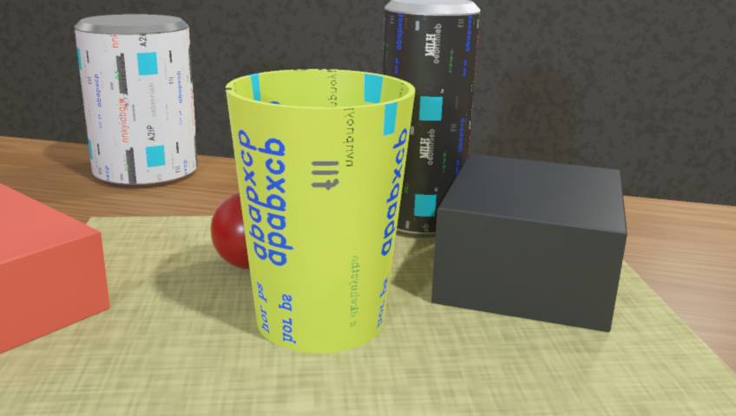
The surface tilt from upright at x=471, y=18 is 0°.
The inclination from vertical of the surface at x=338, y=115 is 5°.
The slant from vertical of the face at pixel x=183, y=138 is 0°.
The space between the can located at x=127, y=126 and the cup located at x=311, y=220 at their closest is 0.174 metres.
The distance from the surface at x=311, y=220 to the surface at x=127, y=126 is 0.247 metres.
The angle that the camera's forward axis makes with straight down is 69°.
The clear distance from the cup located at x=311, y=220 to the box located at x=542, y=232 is 0.022 metres.
